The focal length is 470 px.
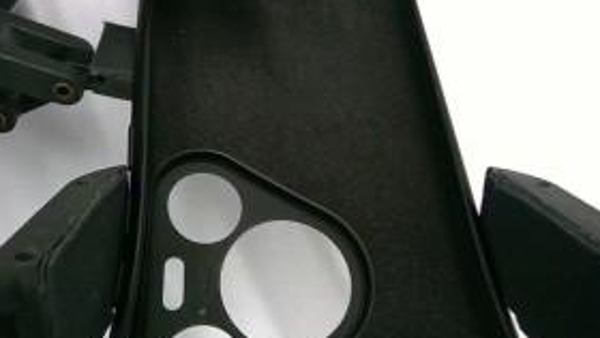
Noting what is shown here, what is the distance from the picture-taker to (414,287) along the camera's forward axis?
0.286ft

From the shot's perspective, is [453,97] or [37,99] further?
[453,97]

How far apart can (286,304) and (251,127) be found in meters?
0.102

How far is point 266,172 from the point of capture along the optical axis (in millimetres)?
95

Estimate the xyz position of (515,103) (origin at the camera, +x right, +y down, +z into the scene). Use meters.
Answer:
(0.094, -0.029, 0.211)

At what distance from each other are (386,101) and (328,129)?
0.015 meters

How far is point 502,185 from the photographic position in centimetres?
8.8

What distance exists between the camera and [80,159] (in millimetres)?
184

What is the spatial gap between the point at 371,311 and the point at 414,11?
0.255ft

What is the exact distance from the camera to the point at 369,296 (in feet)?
0.282

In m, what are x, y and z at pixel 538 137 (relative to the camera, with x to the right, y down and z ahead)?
(0.102, -0.013, 0.208)

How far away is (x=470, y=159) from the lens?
0.202 m

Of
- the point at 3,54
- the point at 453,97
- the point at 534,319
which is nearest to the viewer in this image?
the point at 534,319

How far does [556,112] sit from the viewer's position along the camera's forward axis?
0.212 meters

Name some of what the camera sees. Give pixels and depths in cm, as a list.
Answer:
- black phone case (292, 90): 10.4 cm

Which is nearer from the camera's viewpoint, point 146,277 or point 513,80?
point 146,277

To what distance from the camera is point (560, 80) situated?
0.216 m

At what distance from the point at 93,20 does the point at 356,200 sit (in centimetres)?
16.3
